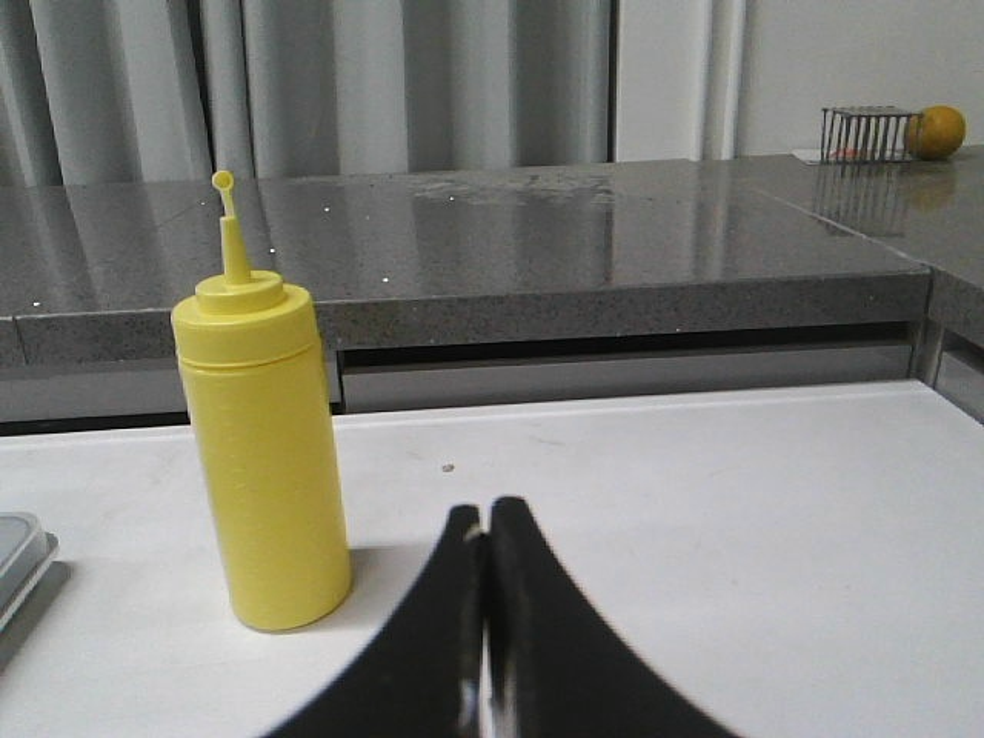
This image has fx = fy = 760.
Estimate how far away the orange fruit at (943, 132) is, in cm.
100.1
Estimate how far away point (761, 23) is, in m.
1.10
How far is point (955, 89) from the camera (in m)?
1.14
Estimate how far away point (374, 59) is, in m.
1.12
